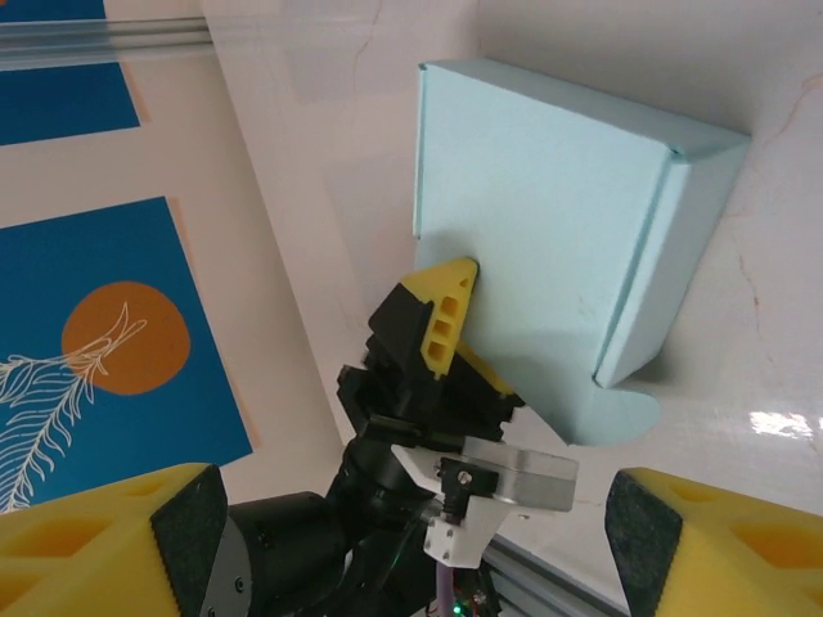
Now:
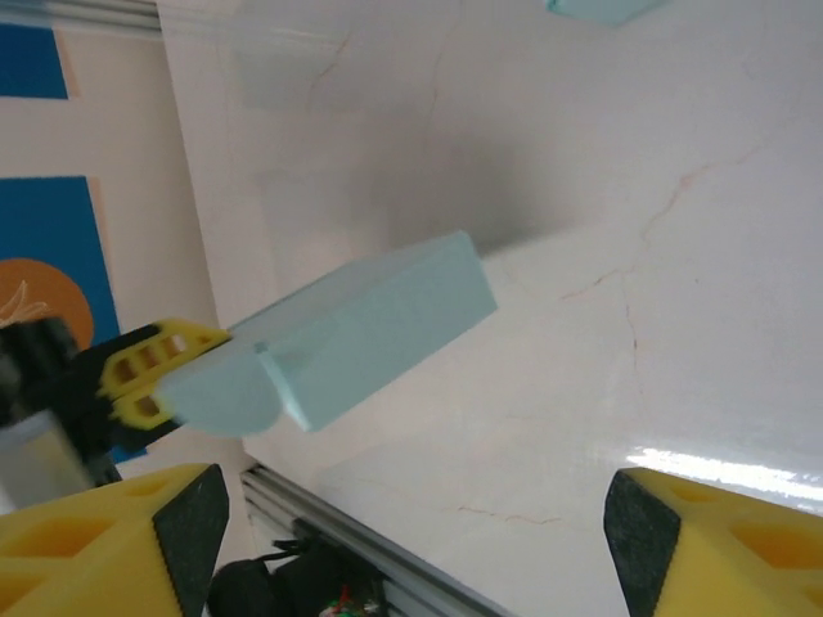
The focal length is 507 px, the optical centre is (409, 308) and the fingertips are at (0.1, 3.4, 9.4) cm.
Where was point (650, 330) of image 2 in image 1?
[774, 289]
